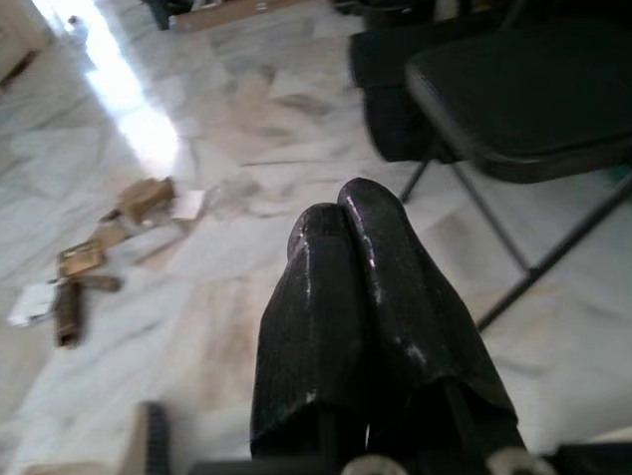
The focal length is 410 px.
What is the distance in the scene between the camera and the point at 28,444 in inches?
33.53

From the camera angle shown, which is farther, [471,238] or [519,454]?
[471,238]

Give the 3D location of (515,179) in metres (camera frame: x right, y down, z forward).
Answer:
(0.266, -0.078, 0.533)

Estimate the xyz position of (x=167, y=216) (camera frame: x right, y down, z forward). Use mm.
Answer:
(-449, -66, 1225)

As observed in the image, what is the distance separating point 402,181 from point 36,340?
1.045 metres

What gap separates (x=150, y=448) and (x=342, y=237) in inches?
32.27

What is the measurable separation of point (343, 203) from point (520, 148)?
51.3 centimetres

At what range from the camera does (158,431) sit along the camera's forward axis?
2.534 feet

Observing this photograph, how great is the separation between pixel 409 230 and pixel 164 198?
1.264 metres

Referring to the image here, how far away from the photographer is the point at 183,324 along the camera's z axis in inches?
37.79

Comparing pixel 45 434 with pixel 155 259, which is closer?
pixel 45 434

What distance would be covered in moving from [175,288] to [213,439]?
0.399 meters

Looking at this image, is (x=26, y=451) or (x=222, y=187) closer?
(x=26, y=451)

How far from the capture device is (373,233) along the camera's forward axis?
0.073m

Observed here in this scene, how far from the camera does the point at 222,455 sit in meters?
0.764

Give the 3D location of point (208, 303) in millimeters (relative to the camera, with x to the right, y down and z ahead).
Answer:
(-261, 162, 986)

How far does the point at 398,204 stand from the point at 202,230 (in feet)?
3.729

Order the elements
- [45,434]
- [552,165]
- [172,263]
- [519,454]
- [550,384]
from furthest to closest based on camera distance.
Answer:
[172,263]
[45,434]
[550,384]
[552,165]
[519,454]

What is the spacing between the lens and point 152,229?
119.4 cm

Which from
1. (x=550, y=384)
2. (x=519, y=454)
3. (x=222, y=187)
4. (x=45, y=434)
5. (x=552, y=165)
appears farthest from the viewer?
(x=222, y=187)

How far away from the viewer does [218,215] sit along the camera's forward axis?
1.198 meters

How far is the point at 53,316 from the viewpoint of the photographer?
1059 mm

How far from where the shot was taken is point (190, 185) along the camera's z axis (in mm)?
1327
